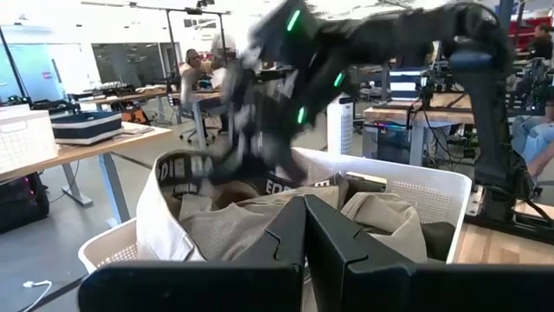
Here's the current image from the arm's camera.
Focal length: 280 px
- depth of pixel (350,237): 2.7 inches
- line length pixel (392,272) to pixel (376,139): 109.9 inches
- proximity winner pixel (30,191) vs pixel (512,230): pixel (512,230)
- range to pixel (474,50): 16.8 inches
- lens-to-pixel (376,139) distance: 105.3 inches
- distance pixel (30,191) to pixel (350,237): 124.0 inches
